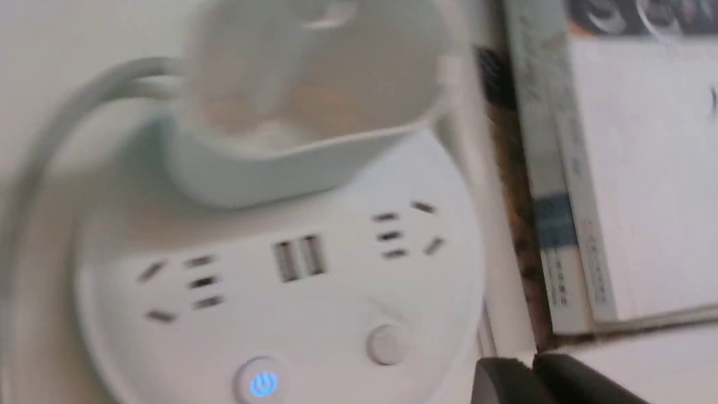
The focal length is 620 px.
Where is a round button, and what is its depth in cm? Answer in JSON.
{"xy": [261, 377], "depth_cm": 18.8}
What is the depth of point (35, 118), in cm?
21.3
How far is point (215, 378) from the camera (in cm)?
18.5
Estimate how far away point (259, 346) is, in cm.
18.9
